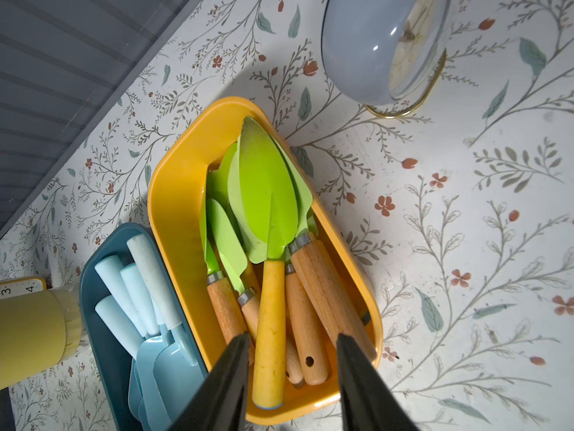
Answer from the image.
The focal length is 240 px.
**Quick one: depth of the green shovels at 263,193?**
Along the camera's viewing axis, the green shovels at 263,193 is 217 millimeters out.

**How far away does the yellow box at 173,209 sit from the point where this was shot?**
The camera sees the yellow box at 173,209 at a depth of 274 millimeters.

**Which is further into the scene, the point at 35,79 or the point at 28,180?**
In terms of distance to the camera, between the point at 35,79 and the point at 28,180 the larger belongs to the point at 28,180.

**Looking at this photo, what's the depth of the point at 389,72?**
Relative to the camera, the point at 389,72 sits at a depth of 142 millimeters.

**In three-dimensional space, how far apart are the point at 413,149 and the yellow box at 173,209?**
The point at 413,149 and the yellow box at 173,209 are 251 millimeters apart.

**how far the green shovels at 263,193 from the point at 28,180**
The straight-line distance between the green shovels at 263,193 and the point at 28,180 is 639 millimeters.

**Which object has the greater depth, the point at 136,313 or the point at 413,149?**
Between the point at 413,149 and the point at 136,313, the one that lies farther from the camera is the point at 136,313.

